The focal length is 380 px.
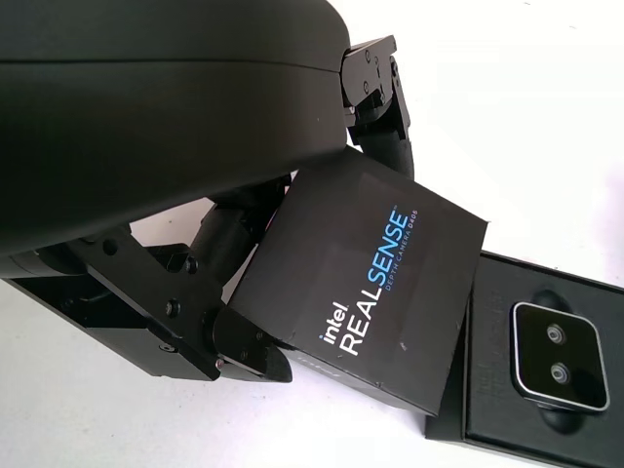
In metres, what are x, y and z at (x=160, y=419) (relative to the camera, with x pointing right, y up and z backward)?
(-0.067, -0.084, -0.169)

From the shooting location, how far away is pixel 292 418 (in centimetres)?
17.4

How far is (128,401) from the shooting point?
0.563 ft

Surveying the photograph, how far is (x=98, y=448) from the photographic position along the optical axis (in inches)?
6.39

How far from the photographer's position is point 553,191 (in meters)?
0.237

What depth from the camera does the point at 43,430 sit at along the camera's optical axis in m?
0.163

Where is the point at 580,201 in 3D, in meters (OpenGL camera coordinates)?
(0.167, 0.018, -0.235)

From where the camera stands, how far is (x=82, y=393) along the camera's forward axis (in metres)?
0.171

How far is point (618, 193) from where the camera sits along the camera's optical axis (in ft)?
0.783

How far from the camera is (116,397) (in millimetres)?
172

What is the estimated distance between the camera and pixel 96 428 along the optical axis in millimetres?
166
